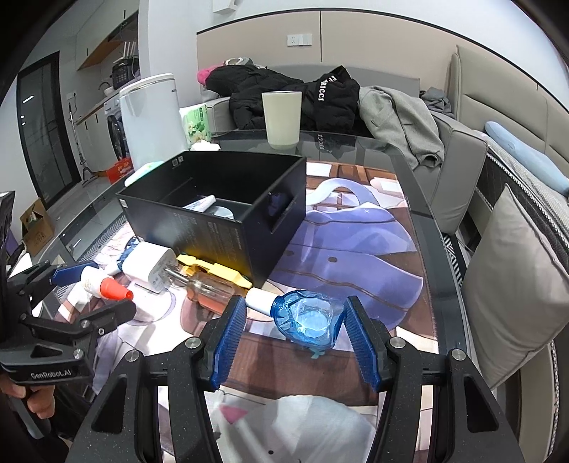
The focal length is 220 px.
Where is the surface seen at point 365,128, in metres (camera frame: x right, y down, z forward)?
(0.282, -0.477, 0.752)

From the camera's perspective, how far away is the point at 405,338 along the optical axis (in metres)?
0.139

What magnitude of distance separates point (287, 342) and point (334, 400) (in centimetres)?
5.2

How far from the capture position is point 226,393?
11.3 cm

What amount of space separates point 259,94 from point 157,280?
105.7 centimetres

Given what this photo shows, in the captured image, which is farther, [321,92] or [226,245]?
[321,92]

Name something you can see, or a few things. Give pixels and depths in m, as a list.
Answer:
- blue bottle [308,317]: 0.104 m

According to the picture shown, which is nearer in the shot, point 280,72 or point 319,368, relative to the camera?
point 319,368

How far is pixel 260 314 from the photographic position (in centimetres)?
15.9

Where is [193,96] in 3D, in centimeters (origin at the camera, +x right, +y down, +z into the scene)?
(-81.6, -120.8, 130.2)

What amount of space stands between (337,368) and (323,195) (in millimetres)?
216

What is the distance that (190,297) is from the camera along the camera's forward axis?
153 mm

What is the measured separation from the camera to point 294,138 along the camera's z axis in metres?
0.431

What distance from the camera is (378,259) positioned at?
0.199m

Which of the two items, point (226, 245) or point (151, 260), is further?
point (151, 260)

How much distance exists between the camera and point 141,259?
0.165 meters

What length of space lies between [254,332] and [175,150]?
43.7cm

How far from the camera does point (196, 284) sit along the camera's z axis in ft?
0.496
